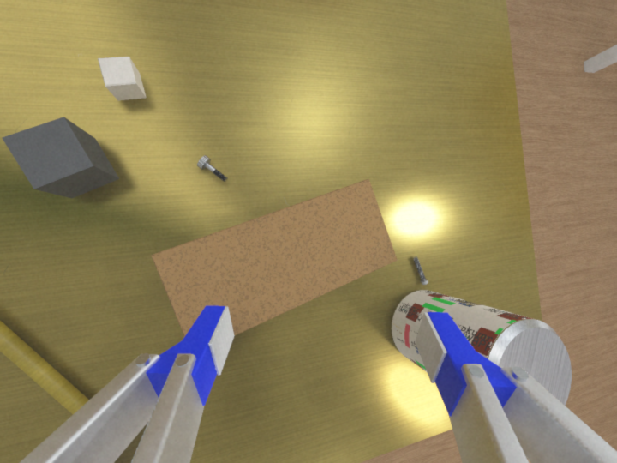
Seen from the camera, the bolt seen at 210,167 lies at a depth of 212 mm.
Seen from the camera, the box seen at 278,258 lies at a depth of 186 mm.
Seen from the camera, the cube seen at 61,159 lies at a depth of 163 mm.
